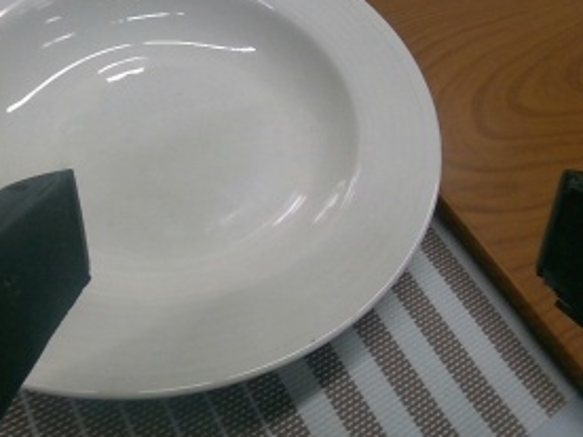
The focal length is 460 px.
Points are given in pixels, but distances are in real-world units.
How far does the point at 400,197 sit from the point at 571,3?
0.228m

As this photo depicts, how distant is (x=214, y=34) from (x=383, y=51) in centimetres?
8.0

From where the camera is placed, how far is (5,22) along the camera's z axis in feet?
0.596

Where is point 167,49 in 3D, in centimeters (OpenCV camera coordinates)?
(-5.8, -7.9, 21.3)

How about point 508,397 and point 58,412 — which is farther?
point 508,397

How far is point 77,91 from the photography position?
0.193 metres

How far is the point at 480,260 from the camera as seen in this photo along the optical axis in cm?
18.9

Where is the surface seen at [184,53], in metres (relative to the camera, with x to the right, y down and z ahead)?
(-0.050, -0.077, 0.214)

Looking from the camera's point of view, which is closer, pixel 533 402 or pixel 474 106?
pixel 533 402

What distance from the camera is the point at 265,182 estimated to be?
18.9 cm

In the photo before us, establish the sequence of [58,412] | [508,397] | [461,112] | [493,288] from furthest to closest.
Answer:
[461,112]
[493,288]
[508,397]
[58,412]

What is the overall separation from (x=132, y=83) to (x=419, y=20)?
165mm

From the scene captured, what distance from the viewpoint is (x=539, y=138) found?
0.232 metres

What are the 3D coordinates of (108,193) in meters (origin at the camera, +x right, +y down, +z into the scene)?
(-0.071, -0.010, 0.175)

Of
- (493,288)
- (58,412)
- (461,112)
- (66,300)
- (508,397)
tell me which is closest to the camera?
(66,300)

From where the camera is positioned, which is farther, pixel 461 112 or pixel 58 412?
pixel 461 112

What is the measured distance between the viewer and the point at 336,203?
171 mm

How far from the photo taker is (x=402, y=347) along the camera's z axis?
169 millimetres

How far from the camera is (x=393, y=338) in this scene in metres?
0.170

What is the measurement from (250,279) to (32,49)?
136 mm

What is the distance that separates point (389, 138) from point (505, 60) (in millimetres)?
124

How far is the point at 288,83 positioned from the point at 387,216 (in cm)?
8.6

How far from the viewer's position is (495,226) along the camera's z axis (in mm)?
201
